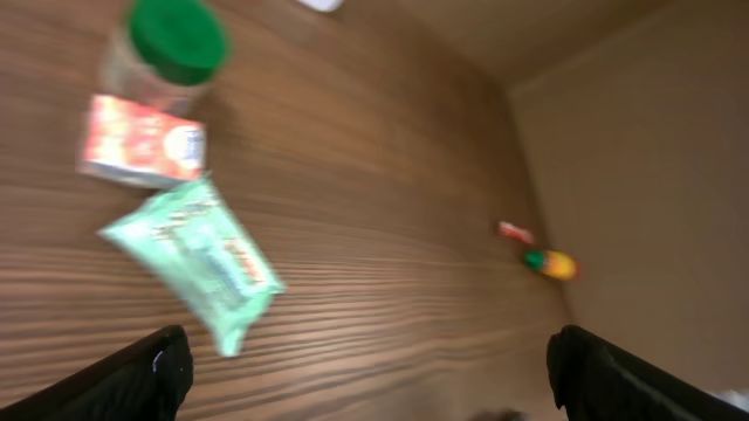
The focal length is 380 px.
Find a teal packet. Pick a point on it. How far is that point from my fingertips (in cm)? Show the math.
Where the fingertips would meet: at (371, 345), depth ≈ 9.5 cm
Teal packet: at (183, 235), depth ≈ 27.4 cm
Ahead = object depth − fingertip depth = 27.4 − 9.5 = 17.9 cm
Right of the fingertips ≈ -13.8 cm
Down from the fingertips ≈ -1.6 cm
Distance = √(ahead² + right² + down²) = √(17.9² + (-13.8)² + (-1.6)²) = 22.7 cm
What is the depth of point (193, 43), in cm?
26.4
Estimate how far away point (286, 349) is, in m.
0.334
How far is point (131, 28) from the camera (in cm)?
24.6
